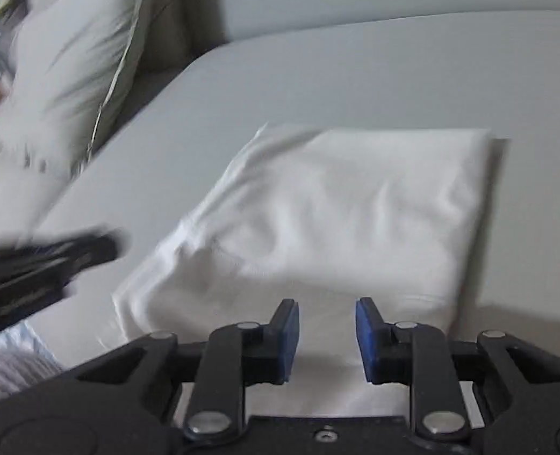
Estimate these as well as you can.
Q1. Out of the surface at <526, 250> and the surface at <43, 159>, which one is the farther away?
A1. the surface at <43, 159>

Q2. Distance of the surface at <437, 47> from the lens, in inches?
A2. 16 inches

Q3. Camera-to-surface at <158, 387> range, in inches?
A3. 3 inches

Q4. What's the distance to the surface at <352, 373> from the camera position, in inches?
A4. 8 inches

Q5. For the surface at <157, 6> and the surface at <325, 308>, which is farther from the camera?
A5. the surface at <157, 6>

